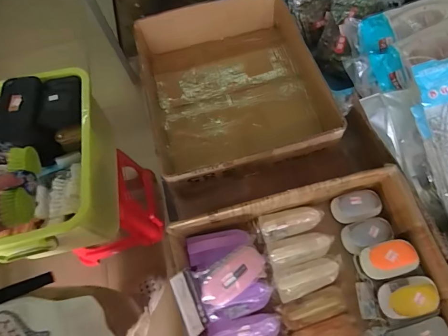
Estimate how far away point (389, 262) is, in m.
0.646
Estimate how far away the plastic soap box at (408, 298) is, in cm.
62.6
